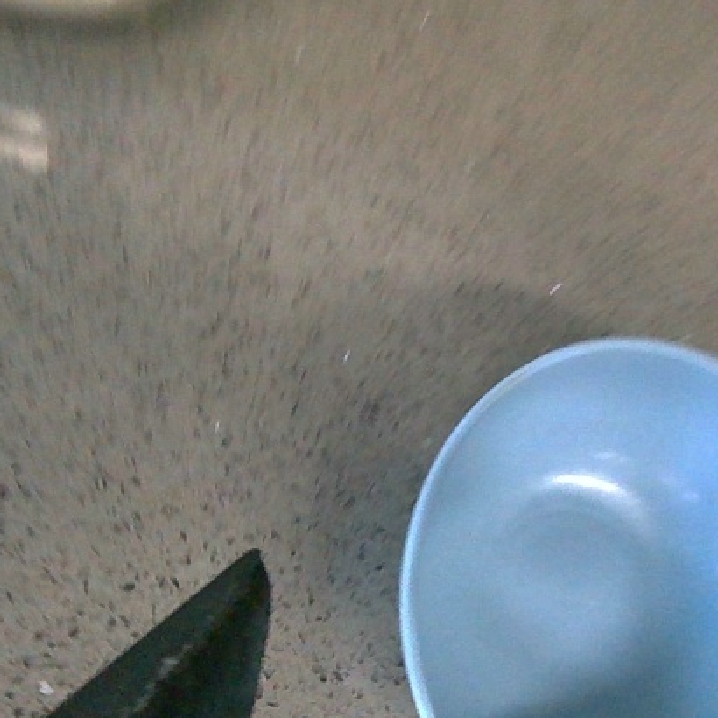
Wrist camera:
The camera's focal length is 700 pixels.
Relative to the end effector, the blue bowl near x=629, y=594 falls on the right.
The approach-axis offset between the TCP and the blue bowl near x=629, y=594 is 4.3 inches.
